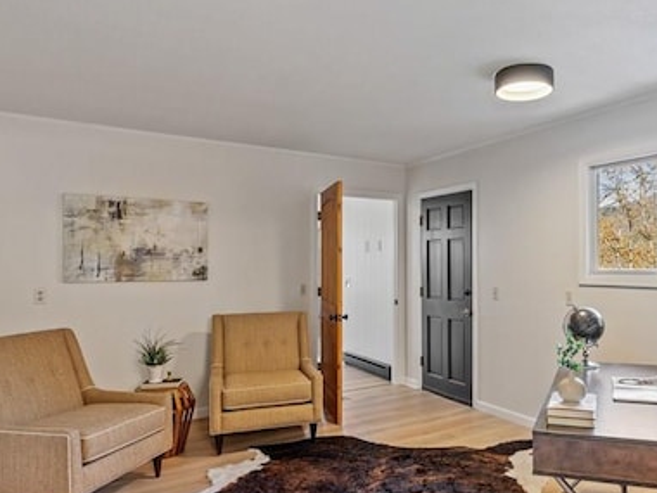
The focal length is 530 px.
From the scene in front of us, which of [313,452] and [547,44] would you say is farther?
[313,452]

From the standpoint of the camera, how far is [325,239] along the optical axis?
481 cm

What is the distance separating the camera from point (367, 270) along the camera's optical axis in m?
6.69

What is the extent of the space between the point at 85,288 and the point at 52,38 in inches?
86.7

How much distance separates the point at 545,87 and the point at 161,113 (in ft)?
8.94

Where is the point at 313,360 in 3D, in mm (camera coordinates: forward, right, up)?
(4776, -106, -1015)

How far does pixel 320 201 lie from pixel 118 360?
217 cm

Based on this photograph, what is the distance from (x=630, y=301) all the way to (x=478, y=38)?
81.3 inches

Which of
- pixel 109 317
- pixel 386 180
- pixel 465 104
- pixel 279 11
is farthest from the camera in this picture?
pixel 386 180

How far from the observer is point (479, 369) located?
4729 millimetres

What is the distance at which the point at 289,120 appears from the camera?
4209 mm

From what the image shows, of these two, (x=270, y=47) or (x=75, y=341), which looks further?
(x=75, y=341)

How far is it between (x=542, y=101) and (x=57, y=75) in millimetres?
2968

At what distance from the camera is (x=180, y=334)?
482cm

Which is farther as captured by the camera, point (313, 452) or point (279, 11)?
point (313, 452)

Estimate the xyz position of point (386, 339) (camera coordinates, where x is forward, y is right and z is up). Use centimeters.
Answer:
(622, 70, -110)

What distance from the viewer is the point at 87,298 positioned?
4.55m

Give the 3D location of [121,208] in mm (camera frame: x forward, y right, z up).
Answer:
(4665, -1624, 297)

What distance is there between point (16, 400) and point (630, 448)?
3347 millimetres

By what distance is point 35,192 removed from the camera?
4.43 m

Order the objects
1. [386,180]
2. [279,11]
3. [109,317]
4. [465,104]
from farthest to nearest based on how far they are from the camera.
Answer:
[386,180]
[109,317]
[465,104]
[279,11]

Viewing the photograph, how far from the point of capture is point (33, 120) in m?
4.44

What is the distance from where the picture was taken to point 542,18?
2.32 m
